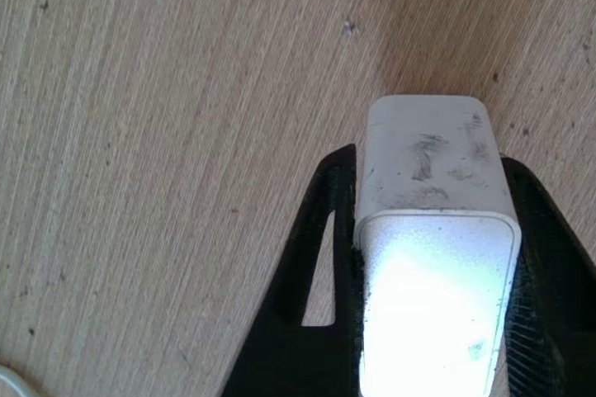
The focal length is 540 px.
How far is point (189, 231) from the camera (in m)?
0.151
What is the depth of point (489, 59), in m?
0.135
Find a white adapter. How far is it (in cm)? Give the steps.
Position in the image: (437, 229)
Opposite edges: (361, 252), (517, 252)
Size in pixels = 517 - 361 = 156 px
Real size ≈ 2.8 cm
Depth = focal length × real size / size in pixels = 540 × 2.8 / 156 = 9.7 cm
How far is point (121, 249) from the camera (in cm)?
15.4
